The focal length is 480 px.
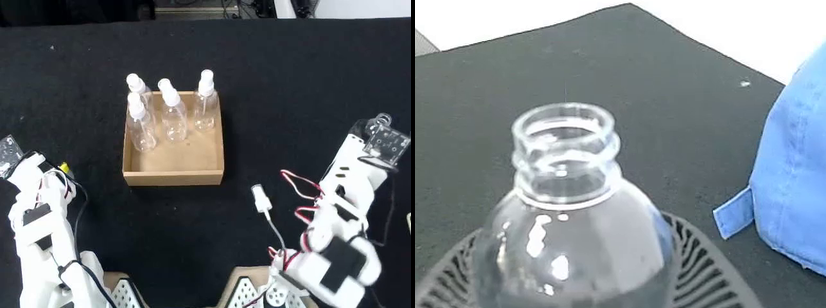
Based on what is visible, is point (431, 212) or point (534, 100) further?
point (534, 100)

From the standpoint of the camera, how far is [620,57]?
1.560 feet

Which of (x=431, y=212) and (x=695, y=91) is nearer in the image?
(x=431, y=212)

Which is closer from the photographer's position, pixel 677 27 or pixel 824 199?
pixel 824 199

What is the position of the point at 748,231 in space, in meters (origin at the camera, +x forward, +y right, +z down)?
(0.277, 0.073, 0.045)

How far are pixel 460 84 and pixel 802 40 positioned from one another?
29.5cm

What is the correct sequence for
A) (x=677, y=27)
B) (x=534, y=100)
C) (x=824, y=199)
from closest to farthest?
1. (x=824, y=199)
2. (x=534, y=100)
3. (x=677, y=27)

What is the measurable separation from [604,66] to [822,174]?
10.46 inches

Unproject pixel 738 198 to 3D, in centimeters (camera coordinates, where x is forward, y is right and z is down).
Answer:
(27.7, 6.8, 2.6)

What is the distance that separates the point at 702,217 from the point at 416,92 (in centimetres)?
25.2

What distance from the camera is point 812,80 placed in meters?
0.240

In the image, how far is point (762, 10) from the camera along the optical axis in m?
0.443

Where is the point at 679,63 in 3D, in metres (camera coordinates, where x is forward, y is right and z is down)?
(0.472, 0.058, -0.088)

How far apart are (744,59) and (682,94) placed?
0.092m

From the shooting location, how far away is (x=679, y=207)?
1.000 feet

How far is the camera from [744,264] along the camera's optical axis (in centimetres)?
25.9

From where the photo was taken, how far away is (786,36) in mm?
432

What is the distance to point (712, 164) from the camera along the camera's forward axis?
1.138 feet

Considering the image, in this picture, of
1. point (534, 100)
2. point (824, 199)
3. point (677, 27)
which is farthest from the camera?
point (677, 27)

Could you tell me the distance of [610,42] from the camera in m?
0.501

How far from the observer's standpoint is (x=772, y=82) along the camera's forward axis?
45.0cm

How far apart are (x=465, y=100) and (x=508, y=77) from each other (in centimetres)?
5.2

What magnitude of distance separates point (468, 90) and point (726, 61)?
0.819 feet
